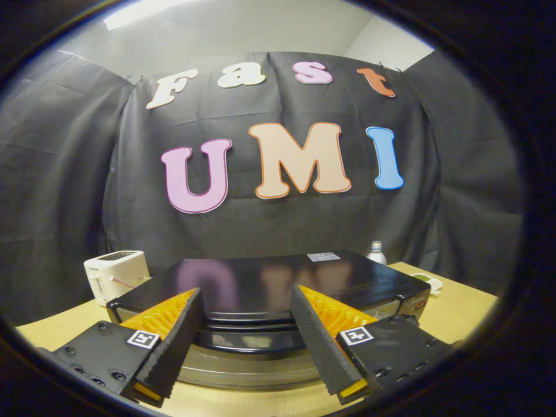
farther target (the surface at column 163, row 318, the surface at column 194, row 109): surface at column 194, row 109
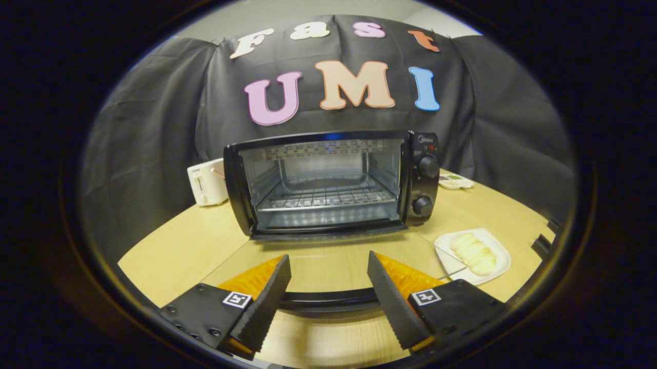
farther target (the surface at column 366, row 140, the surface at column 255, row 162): surface at column 255, row 162
